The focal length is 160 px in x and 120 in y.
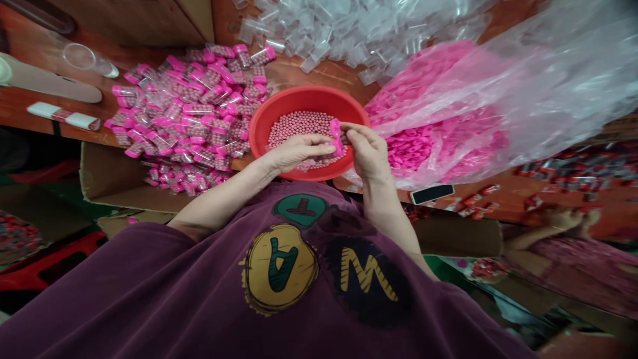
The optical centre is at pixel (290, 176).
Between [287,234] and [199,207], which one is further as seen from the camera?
[199,207]

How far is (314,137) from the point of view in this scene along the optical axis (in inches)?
10.97

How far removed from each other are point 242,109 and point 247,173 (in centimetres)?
30.2

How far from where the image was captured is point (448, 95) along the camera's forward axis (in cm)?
36.5

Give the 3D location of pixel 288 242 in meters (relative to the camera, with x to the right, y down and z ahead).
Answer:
(-0.002, 0.095, 0.171)

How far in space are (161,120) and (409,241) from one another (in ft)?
2.199

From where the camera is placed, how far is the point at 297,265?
0.519 ft

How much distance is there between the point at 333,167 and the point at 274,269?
41.8 centimetres

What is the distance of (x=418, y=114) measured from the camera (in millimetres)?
392

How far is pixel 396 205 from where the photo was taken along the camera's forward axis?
27.6 centimetres

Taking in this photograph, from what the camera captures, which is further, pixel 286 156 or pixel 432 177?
pixel 432 177

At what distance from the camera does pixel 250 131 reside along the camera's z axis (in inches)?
16.27

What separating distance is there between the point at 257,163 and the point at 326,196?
0.471 ft

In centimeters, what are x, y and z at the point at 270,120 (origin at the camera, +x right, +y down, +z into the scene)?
(-5.7, -22.7, 47.7)

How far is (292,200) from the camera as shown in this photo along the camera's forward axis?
0.241 metres

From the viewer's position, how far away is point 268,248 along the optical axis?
15.1 cm

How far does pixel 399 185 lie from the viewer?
1.846 feet

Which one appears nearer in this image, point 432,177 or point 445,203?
point 432,177

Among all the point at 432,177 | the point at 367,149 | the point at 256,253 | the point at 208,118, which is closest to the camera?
the point at 256,253

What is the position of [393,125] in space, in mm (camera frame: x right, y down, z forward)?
(279, -185, 424)

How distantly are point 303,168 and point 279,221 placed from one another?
0.365 m

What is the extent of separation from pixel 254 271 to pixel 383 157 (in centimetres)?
26.3

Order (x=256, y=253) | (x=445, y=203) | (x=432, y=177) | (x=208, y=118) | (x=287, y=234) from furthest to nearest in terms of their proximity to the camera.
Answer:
(x=445, y=203) → (x=432, y=177) → (x=208, y=118) → (x=287, y=234) → (x=256, y=253)
